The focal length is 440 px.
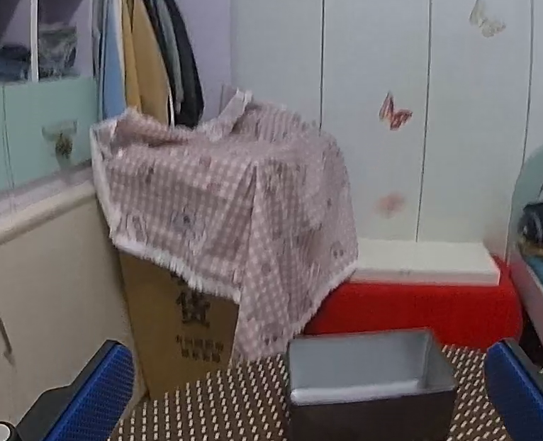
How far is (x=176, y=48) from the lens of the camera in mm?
1449

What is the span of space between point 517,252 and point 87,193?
1471mm

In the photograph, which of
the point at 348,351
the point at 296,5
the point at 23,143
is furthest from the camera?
the point at 296,5

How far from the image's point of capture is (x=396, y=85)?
1.542 meters

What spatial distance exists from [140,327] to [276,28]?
3.879 feet

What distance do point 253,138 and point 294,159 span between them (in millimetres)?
329

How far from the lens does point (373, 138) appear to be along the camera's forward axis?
1626mm

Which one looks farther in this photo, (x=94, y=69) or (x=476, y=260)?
(x=476, y=260)

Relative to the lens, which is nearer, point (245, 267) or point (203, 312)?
point (245, 267)

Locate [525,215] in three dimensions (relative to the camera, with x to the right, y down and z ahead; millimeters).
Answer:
(920, -20, 1408)

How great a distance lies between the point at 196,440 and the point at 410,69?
1493 millimetres

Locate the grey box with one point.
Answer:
(368, 388)

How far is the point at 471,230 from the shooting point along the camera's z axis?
5.346ft

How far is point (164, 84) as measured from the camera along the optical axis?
135.9 cm

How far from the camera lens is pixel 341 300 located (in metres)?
1.451

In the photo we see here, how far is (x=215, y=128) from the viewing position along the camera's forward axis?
60.43 inches

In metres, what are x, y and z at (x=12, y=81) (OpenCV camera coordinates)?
(-0.638, -0.332, 0.898)

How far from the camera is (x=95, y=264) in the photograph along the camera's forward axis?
109.2 cm
